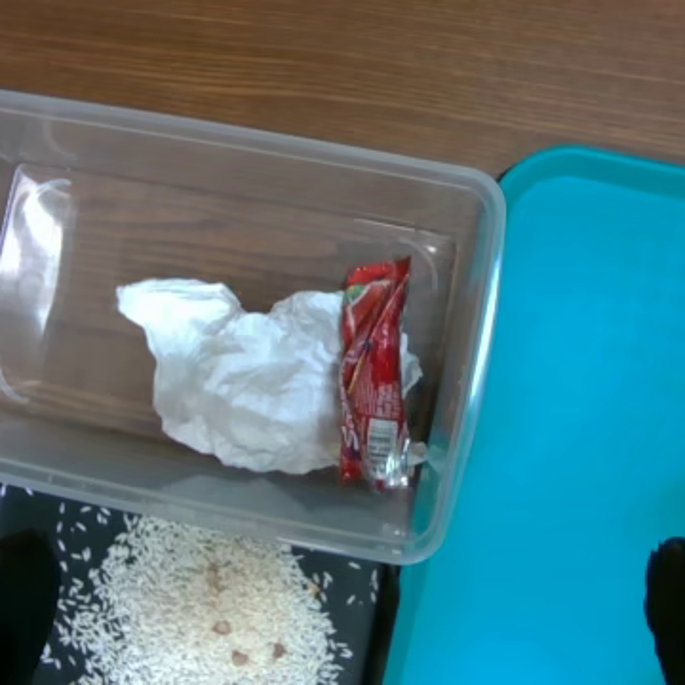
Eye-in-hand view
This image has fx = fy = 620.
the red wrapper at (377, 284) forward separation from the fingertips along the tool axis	0.267 m
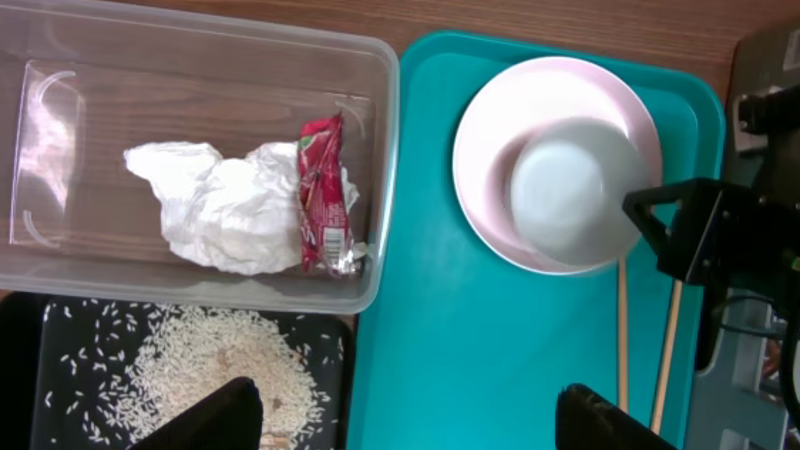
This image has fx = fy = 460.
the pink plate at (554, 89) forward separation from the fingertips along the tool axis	0.352 m
